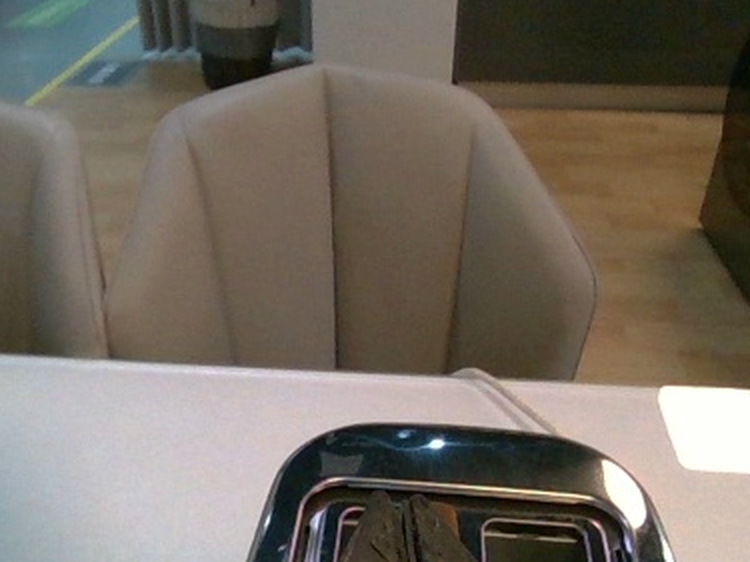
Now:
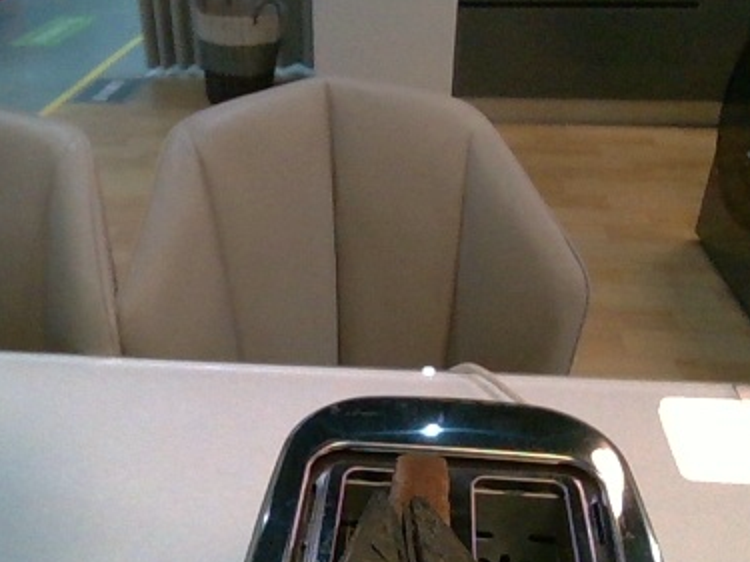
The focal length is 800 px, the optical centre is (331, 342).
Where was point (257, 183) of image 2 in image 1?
[251, 175]
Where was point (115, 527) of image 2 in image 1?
[99, 544]
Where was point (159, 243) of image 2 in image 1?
[149, 238]
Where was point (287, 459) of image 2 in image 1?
[280, 488]
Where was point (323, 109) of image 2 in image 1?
[321, 98]
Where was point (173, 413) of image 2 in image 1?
[162, 419]
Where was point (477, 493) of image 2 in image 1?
[487, 536]
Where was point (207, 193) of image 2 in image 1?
[199, 186]
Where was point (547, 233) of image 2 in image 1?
[553, 229]
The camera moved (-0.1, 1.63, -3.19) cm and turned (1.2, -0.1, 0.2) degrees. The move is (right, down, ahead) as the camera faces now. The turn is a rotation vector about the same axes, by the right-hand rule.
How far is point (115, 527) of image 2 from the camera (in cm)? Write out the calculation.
Match in image 1: (99, 544)
Lens distortion: small
With the camera's turn undone = (99, 544) rotated by (-1.2, 0.1, -0.2) degrees = (100, 563)
Shift in y = 563 − 527 = 36 px
Pixels from centre = 563 − 342 = 221 px
Depth = (focal length × move down − pixels from centre × move ahead) ÷ shift = (800 × 1.63 − 221 × (-3.19)) ÷ 36 = (1304 − (-704.99)) ÷ 36 = 2008.99 ÷ 36 = 55.8 cm
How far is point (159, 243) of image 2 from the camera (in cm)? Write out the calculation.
Match in image 1: (149, 238)
Lens distortion: small
With the camera's turn undone = (149, 238) rotated by (-1.2, 0.1, -0.2) degrees = (151, 256)
Shift in y = 256 − 243 = 13 px
Pixels from centre = 256 − 342 = -86 px
Depth = (focal length × move down − pixels from centre × move ahead) ÷ shift = (800 × 1.63 − (-86) × (-3.19)) ÷ 13 = (1304 − 274.34) ÷ 13 = 1029.66 ÷ 13 = 79.2 cm
